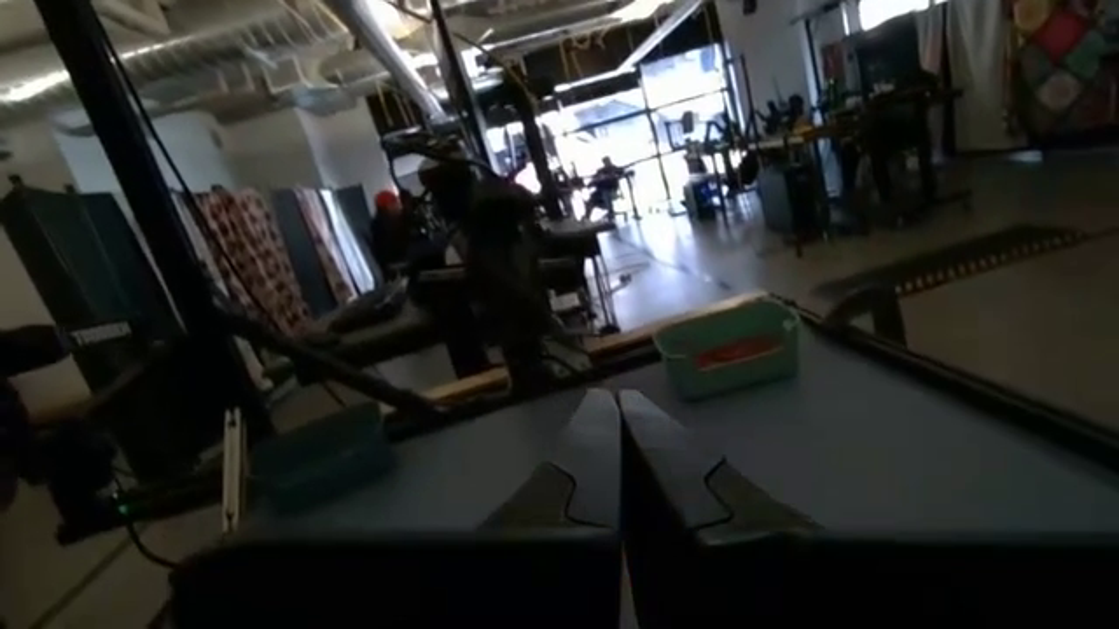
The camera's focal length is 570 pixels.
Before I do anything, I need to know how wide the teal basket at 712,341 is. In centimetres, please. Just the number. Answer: 14.7
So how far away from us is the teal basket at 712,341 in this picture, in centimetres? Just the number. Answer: 70.0
